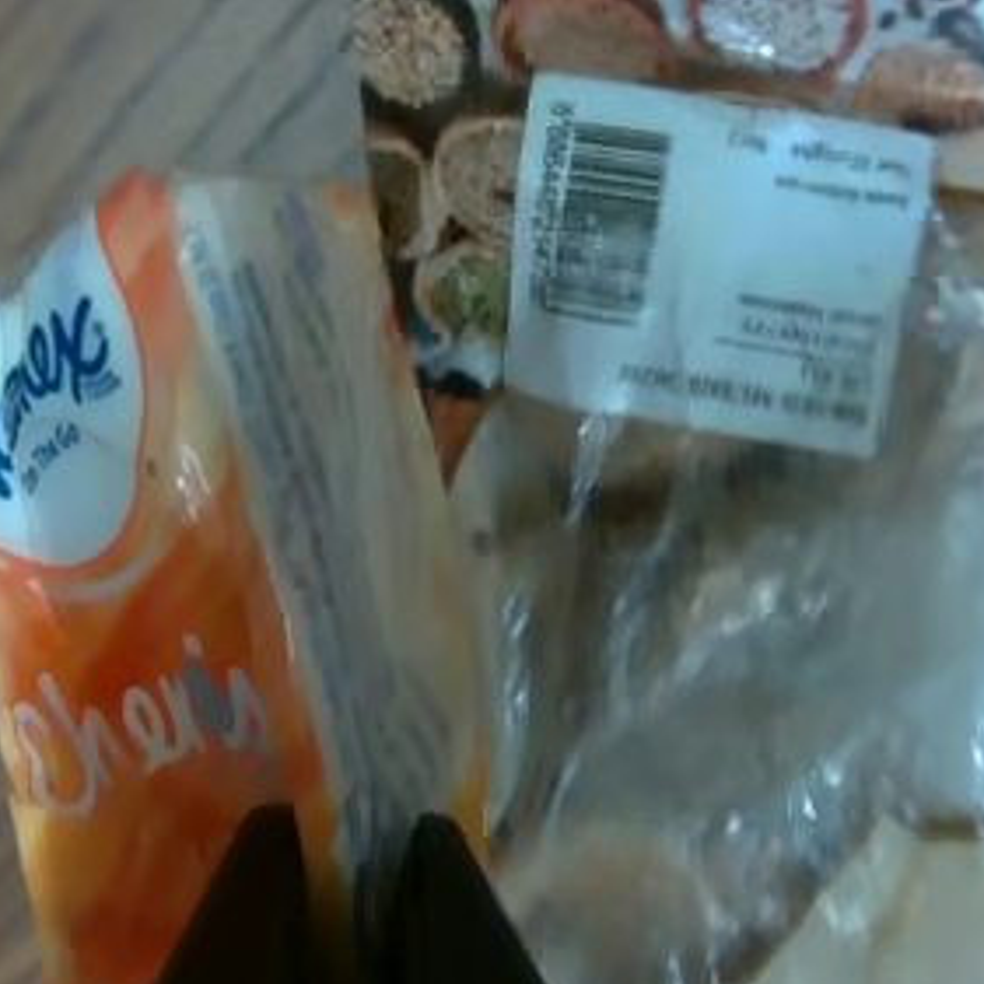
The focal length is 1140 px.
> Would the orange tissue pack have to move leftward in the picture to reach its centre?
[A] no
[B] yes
[A] no
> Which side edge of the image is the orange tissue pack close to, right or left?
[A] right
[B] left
[B] left
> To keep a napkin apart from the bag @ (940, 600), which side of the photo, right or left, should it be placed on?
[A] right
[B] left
[B] left
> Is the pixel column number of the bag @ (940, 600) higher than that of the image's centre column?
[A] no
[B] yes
[B] yes
